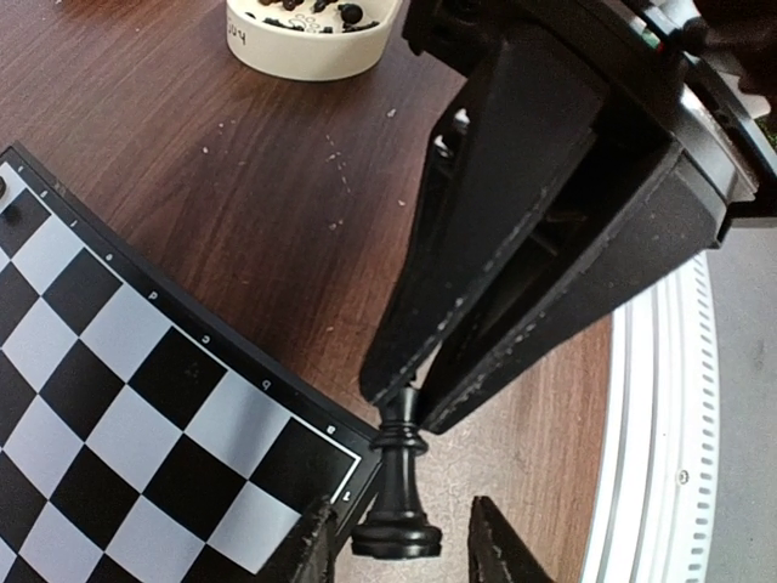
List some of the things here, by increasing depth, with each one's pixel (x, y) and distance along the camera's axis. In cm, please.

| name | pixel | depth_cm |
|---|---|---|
| black and white chessboard | [142, 437] | 13.3 |
| white round container | [322, 52] | 22.8 |

